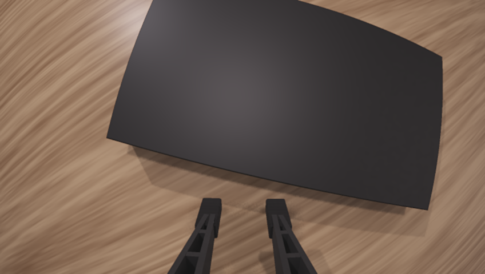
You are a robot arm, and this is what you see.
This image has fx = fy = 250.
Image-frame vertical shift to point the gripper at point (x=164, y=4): up
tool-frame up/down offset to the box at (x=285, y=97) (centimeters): up 4.9
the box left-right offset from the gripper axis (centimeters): right 2.4
